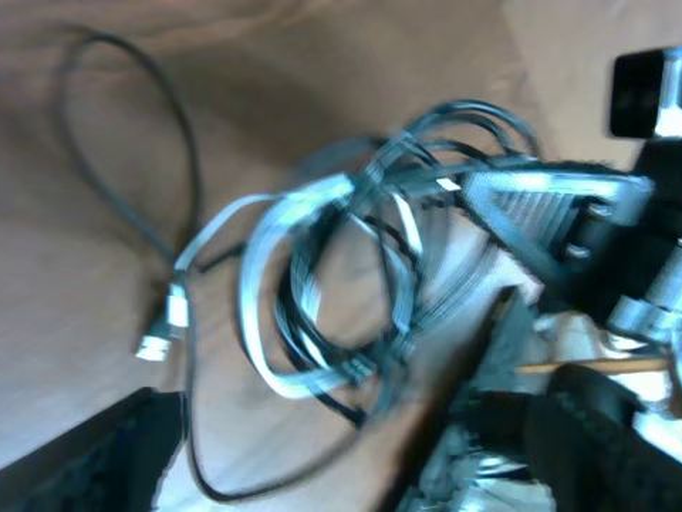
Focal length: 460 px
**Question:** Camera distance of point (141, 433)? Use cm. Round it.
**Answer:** 9 centimeters

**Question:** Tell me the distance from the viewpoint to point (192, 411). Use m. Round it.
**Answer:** 0.31 meters

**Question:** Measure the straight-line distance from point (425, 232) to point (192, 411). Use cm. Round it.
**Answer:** 31 centimeters

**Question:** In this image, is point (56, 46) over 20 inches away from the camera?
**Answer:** no

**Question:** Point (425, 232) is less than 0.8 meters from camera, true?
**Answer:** yes

